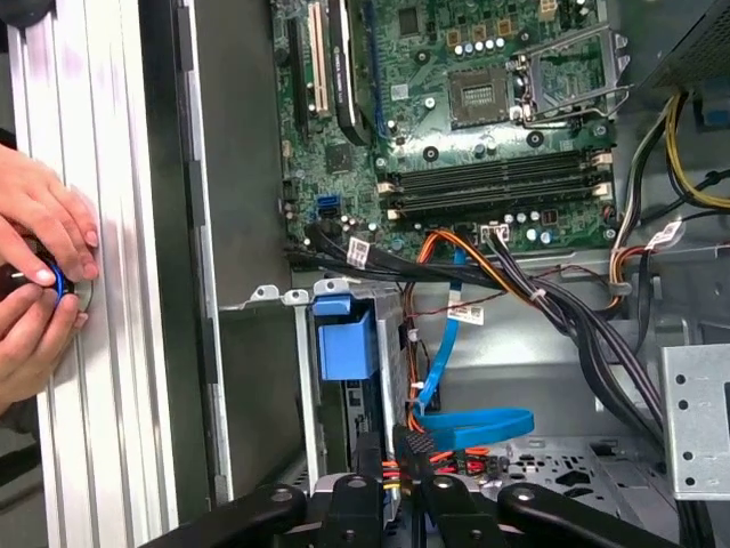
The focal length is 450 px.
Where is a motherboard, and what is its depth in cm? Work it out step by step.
Pixel: (454, 114)
Edges: (281, 129), (613, 129)
Apparent span = 613 - 281 = 332 px
Real span ≈ 25.0 cm
Distance = focal length × real span / apparent span = 450 × 25.0 / 332 = 33.9 cm
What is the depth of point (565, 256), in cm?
32.9
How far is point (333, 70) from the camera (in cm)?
29.0
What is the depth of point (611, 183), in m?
0.314
